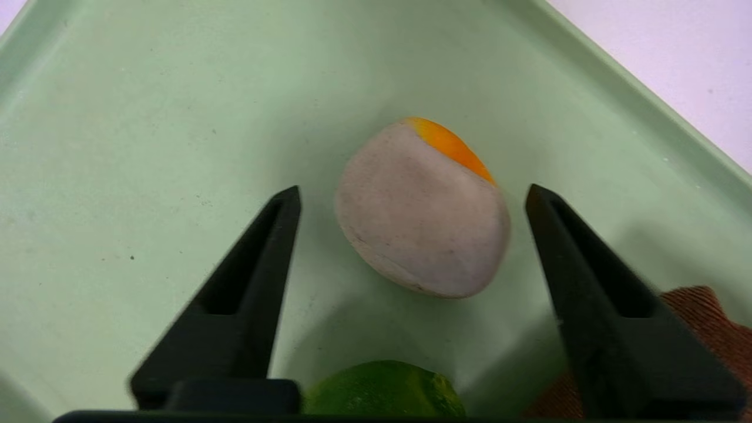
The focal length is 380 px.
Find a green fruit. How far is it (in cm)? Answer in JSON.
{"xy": [382, 388], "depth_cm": 11.5}
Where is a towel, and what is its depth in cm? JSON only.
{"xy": [705, 311], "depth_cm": 11.3}
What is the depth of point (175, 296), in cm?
16.1
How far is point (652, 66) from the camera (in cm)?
14.7
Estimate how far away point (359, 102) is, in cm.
15.3
